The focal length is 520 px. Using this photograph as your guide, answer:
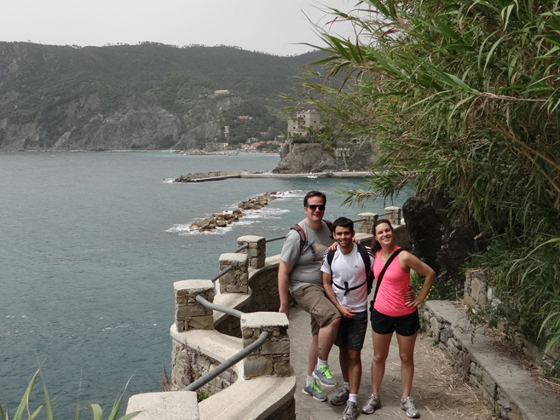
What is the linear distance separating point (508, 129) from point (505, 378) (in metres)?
2.98

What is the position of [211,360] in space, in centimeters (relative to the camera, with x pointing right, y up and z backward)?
(-84, -187, -634)

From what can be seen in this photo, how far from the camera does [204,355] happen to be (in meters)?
6.42

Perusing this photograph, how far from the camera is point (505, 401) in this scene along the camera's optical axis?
5640 mm

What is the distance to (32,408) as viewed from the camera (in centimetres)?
1377

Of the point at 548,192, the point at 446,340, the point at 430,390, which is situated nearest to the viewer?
the point at 548,192

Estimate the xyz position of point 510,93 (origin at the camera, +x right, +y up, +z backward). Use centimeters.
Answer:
(188, 95, -434)

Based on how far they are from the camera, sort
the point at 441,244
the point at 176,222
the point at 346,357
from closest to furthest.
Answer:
the point at 346,357 < the point at 441,244 < the point at 176,222

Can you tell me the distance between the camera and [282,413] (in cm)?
480

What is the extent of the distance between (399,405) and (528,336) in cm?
178

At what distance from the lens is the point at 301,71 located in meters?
7.33

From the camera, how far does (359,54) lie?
533 cm

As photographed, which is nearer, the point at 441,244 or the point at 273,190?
the point at 441,244

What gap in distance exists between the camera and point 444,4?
4.81m

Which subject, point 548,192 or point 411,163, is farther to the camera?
point 411,163

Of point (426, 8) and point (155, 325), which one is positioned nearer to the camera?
point (426, 8)

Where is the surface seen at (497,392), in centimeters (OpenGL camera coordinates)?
(246, -207, -590)

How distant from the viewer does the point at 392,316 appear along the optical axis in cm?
546

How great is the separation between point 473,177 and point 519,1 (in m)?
2.32

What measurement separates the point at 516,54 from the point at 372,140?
5.37 meters

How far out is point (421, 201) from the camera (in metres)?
10.9

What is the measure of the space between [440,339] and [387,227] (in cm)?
375

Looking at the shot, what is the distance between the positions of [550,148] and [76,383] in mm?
13970
